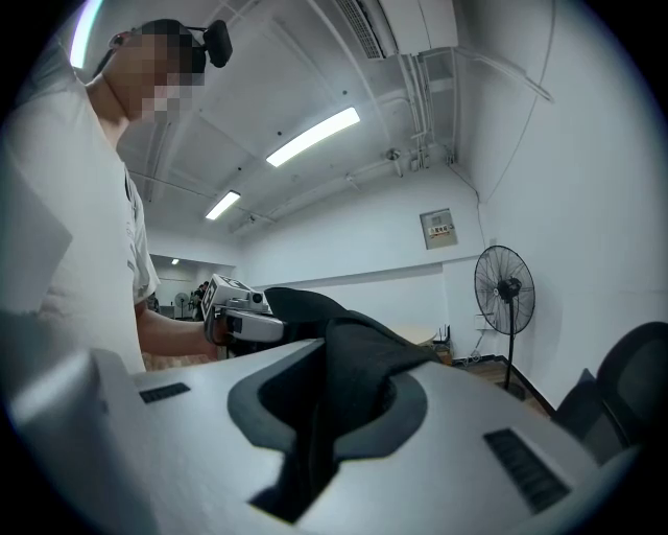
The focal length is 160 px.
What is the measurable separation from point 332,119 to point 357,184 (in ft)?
5.105

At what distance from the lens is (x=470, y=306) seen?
168.3 cm

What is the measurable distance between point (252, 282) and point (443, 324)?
14.720ft

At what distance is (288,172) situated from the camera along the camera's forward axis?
99.09 inches

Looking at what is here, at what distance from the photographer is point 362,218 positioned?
103.89 inches

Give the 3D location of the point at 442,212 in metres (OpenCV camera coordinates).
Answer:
(1.559, -0.757, 1.995)

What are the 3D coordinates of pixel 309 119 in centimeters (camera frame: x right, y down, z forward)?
(-34.9, -192.5, 164.5)

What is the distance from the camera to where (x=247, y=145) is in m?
1.882

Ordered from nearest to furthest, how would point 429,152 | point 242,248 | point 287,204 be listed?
1. point 429,152
2. point 287,204
3. point 242,248

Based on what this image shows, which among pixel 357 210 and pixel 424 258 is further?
pixel 357 210

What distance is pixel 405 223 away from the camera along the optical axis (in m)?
2.266

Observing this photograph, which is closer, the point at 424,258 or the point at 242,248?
the point at 424,258

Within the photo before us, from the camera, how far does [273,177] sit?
2.556 metres

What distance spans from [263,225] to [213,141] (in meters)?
2.519

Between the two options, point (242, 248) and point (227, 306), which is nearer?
point (227, 306)

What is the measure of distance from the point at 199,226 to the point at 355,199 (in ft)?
13.042

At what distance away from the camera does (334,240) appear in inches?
113.30

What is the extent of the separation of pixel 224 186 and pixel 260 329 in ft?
12.198

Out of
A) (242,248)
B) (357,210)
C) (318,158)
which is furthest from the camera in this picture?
(242,248)

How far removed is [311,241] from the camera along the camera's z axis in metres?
3.148

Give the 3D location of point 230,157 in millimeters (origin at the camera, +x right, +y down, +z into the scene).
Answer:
(-1779, -1804, 2058)

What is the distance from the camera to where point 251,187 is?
2709mm

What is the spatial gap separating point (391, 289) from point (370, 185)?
1.853 m
